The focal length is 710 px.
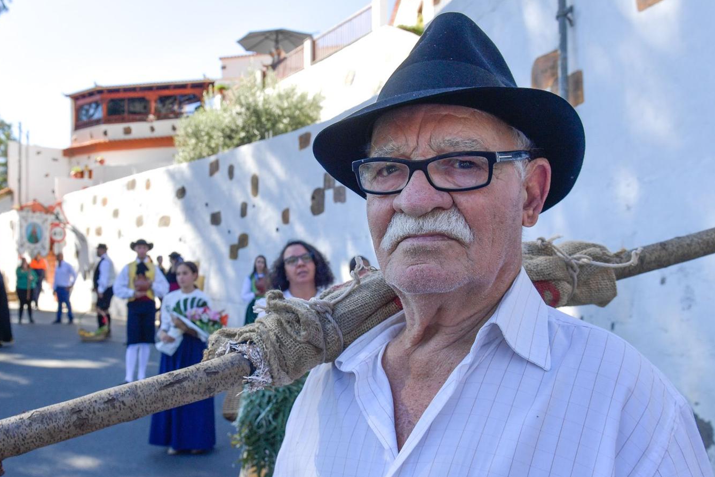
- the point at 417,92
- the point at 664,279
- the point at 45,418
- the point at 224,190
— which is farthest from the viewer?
the point at 224,190

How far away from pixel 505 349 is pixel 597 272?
861mm

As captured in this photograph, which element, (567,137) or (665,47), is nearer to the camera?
(567,137)

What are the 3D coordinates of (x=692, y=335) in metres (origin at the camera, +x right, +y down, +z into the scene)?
(1.76, 0.51, 3.80)

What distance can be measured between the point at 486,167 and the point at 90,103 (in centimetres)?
3651

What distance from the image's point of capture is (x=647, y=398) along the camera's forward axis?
1.18 m

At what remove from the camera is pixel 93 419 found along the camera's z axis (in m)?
1.11

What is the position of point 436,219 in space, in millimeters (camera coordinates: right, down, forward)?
(150, -35, 1361)

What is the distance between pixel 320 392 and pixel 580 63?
3.87 m

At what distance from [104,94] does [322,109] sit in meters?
22.7

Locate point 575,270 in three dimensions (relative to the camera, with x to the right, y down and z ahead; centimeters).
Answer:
(60, 9, 198)

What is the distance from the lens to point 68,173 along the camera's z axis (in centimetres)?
2899

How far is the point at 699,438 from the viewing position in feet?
3.94

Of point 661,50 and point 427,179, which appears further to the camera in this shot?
point 661,50

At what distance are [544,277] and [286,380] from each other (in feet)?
2.76

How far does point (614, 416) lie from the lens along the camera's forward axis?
116 centimetres

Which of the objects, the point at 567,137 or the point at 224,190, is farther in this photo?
the point at 224,190

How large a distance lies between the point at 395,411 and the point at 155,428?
503 cm

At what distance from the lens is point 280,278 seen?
487cm

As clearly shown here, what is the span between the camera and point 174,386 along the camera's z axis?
1201 millimetres

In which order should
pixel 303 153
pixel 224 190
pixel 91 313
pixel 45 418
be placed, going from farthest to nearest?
pixel 91 313, pixel 224 190, pixel 303 153, pixel 45 418

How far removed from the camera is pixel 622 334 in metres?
4.26

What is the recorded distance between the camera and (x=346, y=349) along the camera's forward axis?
5.18 feet
